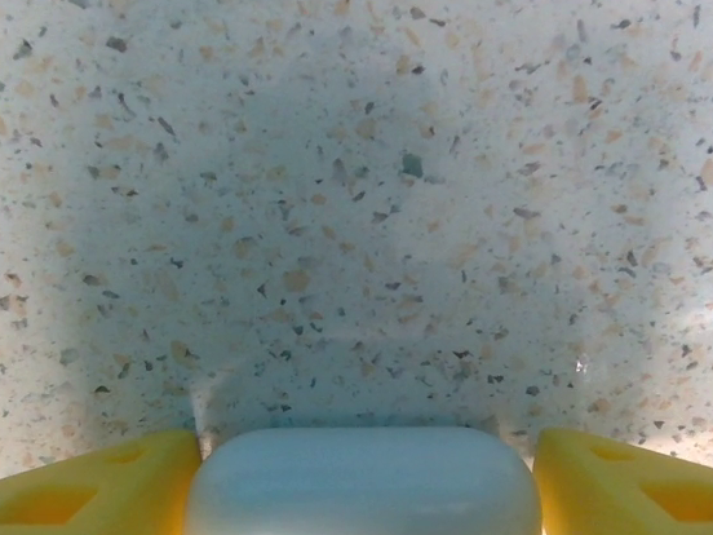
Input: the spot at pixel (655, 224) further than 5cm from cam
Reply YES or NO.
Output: YES
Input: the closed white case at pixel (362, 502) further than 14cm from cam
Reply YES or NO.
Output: NO
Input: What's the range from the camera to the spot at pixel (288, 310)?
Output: ~8.7cm
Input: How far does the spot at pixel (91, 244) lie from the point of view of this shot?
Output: ~8.3cm
